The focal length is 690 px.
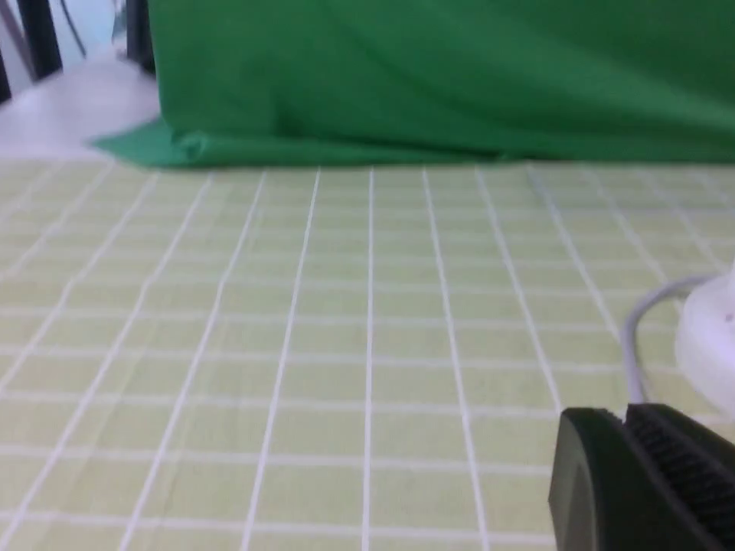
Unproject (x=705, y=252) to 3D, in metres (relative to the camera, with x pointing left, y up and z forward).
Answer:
(-0.237, 0.016, 0.492)

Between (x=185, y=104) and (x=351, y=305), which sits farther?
(x=185, y=104)

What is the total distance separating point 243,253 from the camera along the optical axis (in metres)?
0.494

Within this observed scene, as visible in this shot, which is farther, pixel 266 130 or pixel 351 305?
pixel 266 130

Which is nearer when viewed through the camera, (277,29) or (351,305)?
(351,305)

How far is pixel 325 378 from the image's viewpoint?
0.370m

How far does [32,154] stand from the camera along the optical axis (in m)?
0.671

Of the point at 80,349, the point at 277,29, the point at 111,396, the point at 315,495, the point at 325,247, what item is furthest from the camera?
the point at 277,29

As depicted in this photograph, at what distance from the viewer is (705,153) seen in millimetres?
629

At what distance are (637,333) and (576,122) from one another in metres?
0.279

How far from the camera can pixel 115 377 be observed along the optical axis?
0.370m

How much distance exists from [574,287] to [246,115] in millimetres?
366

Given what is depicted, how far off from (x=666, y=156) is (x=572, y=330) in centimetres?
30.2

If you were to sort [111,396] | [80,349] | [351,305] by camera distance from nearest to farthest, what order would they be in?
[111,396], [80,349], [351,305]

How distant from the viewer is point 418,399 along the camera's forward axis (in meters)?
0.354

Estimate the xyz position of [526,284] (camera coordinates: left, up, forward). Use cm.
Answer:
(-10.4, -0.6, 45.5)

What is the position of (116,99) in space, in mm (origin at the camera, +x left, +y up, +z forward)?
(304, 214, 840)

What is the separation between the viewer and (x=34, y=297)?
1.450ft

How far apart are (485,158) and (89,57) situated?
68.5cm

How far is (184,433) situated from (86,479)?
47 mm

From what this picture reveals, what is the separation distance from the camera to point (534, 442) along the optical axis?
12.90 inches

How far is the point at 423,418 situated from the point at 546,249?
206mm

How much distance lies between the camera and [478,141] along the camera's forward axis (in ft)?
2.114
